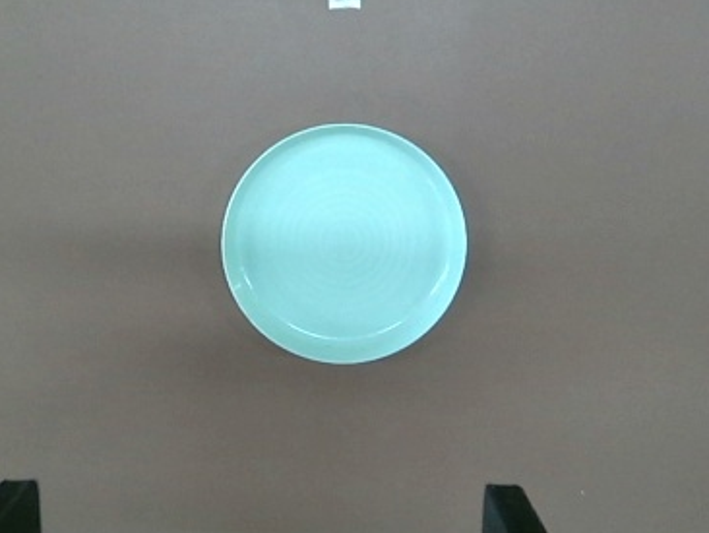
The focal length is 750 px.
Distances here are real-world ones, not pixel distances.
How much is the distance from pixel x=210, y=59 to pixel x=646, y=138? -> The vector from pixel x=210, y=59 to pixel x=646, y=138 has a length of 33.5cm.
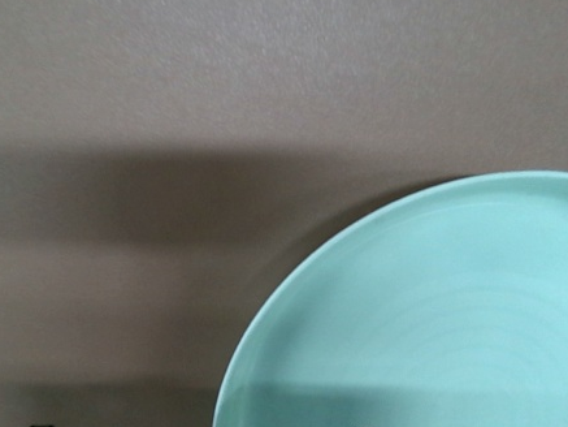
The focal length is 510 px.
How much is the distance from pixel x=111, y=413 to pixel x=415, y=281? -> The vector from pixel x=111, y=413 to pixel x=415, y=281 has a length of 11.3cm.
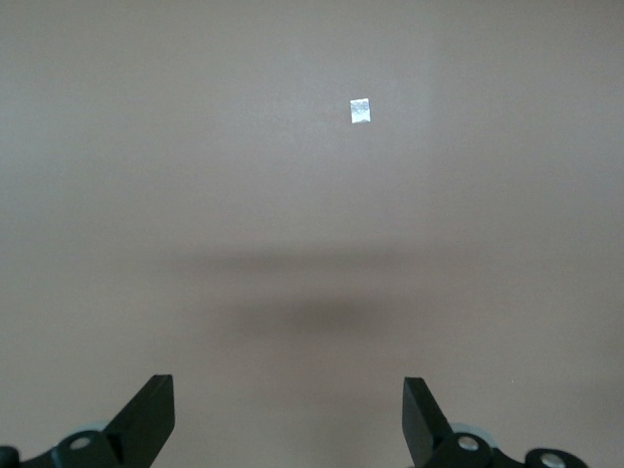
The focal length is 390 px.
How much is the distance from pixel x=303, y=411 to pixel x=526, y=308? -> The vector from pixel x=303, y=411 to pixel x=526, y=308 has a length of 35.6cm.
